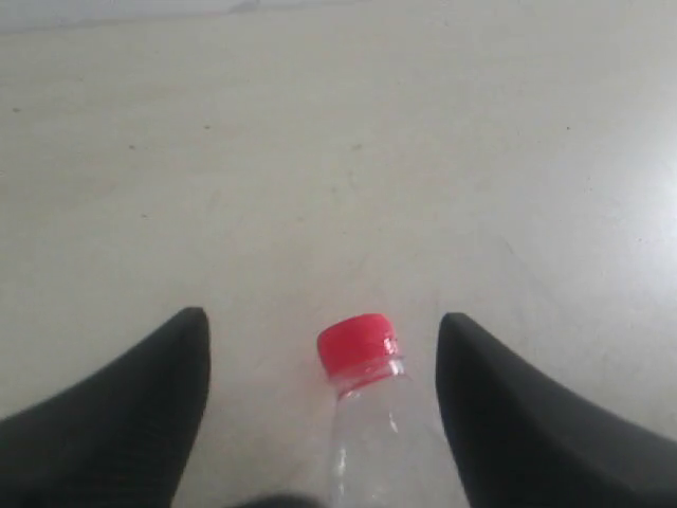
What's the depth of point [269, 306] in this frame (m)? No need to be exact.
It's about 0.24 m away.
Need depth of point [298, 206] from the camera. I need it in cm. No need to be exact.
Approximately 27 cm.
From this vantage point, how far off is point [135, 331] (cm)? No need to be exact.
The depth is 22 cm.
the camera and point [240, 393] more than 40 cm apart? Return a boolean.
false
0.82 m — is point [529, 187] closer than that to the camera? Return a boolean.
true
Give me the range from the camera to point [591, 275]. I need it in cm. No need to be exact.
The camera is 32 cm from point [591, 275].
